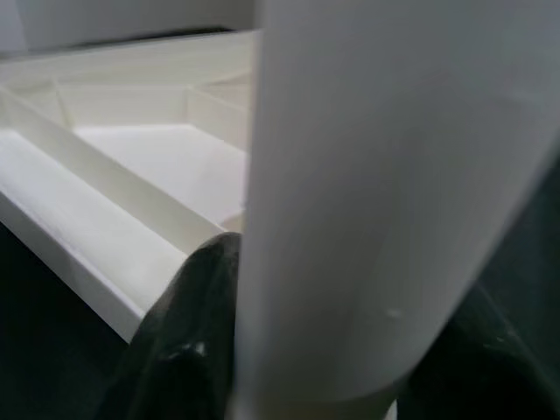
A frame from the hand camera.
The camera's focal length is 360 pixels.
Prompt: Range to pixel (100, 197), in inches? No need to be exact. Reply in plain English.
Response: Depth: 7 in.

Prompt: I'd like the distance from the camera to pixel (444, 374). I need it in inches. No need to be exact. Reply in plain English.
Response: Its depth is about 2 in.

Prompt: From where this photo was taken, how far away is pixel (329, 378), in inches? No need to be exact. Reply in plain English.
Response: I'd say 2 in.

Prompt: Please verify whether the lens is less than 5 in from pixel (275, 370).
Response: Yep

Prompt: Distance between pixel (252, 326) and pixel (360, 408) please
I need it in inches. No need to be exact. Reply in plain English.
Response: It comes to 1 in.

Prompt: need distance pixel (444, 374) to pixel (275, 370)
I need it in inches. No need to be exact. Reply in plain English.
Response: Approximately 1 in.

